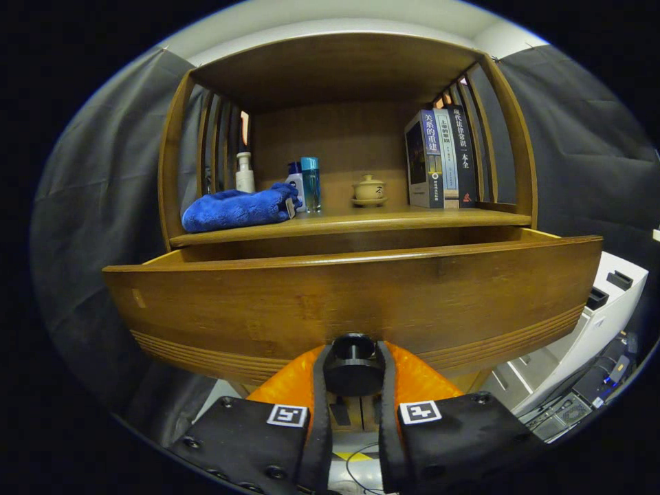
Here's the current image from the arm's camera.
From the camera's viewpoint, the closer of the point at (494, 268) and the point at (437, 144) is the point at (494, 268).
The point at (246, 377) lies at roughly 0.15 m from the camera.
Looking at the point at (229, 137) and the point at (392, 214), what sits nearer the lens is the point at (392, 214).
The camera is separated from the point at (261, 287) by 0.13 m.
